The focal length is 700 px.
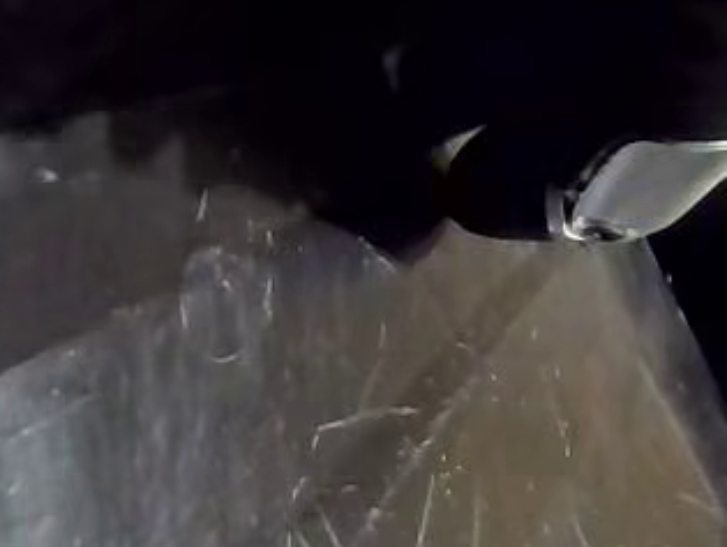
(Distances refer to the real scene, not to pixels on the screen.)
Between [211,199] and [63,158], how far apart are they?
0.020 metres

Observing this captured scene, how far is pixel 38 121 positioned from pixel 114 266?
0.018 m

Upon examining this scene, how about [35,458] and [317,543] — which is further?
[317,543]

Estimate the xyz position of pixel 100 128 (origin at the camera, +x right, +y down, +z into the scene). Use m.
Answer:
(-0.031, -0.017, 0.077)

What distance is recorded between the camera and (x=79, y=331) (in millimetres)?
72

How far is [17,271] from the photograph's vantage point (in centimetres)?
6.7

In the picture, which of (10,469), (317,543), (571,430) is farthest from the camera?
(571,430)

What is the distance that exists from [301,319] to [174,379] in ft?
0.075

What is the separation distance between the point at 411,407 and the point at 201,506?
0.139 feet

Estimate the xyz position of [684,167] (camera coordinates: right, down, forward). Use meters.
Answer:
(0.036, -0.012, 0.082)

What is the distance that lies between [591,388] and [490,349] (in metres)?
0.038

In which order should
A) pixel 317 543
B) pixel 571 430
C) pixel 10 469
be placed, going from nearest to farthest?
pixel 10 469, pixel 317 543, pixel 571 430

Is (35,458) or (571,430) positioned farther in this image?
(571,430)

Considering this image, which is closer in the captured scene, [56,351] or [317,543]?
[56,351]

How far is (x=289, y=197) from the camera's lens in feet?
0.323

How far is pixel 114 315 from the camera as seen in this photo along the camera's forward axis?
75 millimetres

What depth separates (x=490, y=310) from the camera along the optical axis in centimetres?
13.5

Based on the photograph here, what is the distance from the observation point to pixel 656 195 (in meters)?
0.087

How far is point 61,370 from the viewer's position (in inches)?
2.73

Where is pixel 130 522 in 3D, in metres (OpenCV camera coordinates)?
(-0.025, 0.026, 0.073)

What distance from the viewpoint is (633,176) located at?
0.085 m

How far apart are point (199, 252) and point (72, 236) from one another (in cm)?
1.7

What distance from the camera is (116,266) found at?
76 mm
